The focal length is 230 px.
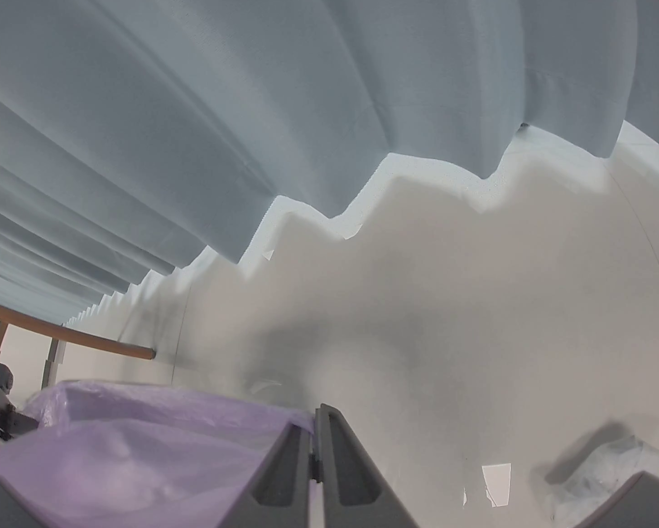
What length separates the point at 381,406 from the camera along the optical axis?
0.724 feet

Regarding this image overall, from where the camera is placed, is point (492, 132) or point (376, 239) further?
point (376, 239)

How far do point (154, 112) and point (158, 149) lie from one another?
0.171 feet

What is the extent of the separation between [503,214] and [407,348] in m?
0.204

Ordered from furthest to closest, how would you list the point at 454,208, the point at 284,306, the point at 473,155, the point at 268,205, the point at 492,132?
1. the point at 268,205
2. the point at 284,306
3. the point at 454,208
4. the point at 473,155
5. the point at 492,132

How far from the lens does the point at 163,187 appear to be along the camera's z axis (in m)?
0.268

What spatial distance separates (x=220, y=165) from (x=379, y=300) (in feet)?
0.997

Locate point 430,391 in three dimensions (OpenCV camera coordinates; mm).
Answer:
(106, 126, 208)

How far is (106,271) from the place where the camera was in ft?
1.777

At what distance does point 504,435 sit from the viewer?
155mm

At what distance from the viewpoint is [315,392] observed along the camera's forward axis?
26.0 cm

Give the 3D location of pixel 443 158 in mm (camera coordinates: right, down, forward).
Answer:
(149, -140, 283)

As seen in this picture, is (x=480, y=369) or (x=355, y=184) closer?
(x=480, y=369)

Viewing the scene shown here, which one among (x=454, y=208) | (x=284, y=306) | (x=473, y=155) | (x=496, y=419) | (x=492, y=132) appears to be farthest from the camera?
(x=284, y=306)

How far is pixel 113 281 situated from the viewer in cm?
56.9

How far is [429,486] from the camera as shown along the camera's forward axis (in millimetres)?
159

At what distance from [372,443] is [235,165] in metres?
0.426

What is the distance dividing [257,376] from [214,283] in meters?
0.231

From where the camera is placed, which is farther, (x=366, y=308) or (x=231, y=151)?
(x=231, y=151)

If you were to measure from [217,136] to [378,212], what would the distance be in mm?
267

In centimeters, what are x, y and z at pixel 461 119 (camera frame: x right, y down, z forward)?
(14.1, -15.7, 21.6)

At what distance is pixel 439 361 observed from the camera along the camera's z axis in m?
0.218

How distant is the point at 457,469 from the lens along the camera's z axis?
15.7cm
